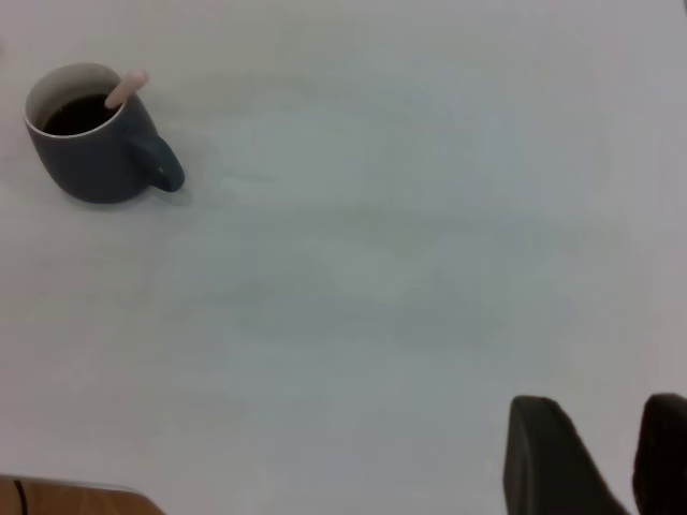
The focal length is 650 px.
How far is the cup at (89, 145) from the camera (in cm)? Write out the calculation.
Physical size ~ 9.3 cm
Endpoints: (49, 171), (146, 110)
Apparent size = sqrt((146 - 49)**2 + (171 - 110)**2) = 115 px
Depth = focal length * physical size / apparent size = 650 * 9.3 / 115 = 52.6 cm
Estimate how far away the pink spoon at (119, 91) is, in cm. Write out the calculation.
Physical size ~ 4.1 cm
Endpoints: (105, 104), (145, 71)
Apparent size = sqrt((145 - 105)**2 + (104 - 71)**2) = 52 px
Depth = focal length * physical size / apparent size = 650 * 4.1 / 52 = 51.2 cm
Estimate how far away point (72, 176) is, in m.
0.534
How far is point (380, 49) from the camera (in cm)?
67.0
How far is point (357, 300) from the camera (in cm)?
53.3
